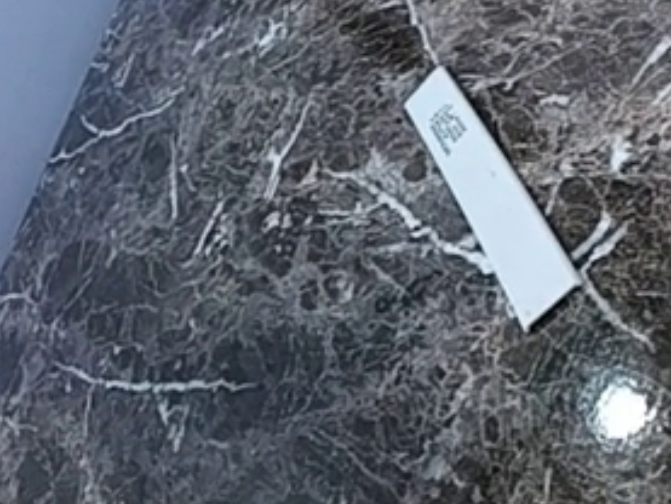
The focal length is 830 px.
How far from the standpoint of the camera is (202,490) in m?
0.424

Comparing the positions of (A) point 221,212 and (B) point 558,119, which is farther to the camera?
(A) point 221,212

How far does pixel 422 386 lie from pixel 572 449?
8.1 cm

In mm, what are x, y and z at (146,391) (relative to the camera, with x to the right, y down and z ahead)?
(-117, 89, 509)

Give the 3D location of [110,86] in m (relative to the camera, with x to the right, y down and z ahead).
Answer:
(-0.225, -0.166, 0.799)

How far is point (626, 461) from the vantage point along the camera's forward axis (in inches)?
10.15

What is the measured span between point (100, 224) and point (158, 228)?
11.1cm

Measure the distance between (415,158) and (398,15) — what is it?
0.336ft

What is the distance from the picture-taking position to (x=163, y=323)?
526 mm

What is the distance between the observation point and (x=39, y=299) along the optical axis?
72.1 centimetres

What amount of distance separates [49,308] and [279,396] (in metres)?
0.361

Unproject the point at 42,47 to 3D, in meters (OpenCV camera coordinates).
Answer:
(-0.336, -0.235, 0.895)

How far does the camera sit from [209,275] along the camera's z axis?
50.5 cm

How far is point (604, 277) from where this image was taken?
29.2 cm

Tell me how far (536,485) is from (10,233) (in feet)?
2.506

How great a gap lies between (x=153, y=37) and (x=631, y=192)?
566mm

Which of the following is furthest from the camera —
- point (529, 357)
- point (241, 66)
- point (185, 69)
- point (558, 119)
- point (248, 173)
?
point (185, 69)

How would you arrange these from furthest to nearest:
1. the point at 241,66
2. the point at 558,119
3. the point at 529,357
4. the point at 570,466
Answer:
the point at 241,66 → the point at 558,119 → the point at 529,357 → the point at 570,466

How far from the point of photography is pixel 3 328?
77.4cm

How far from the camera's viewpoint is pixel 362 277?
39.6 centimetres

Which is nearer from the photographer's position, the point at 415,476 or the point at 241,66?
the point at 415,476

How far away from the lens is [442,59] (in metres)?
0.409

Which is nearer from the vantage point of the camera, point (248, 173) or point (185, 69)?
point (248, 173)
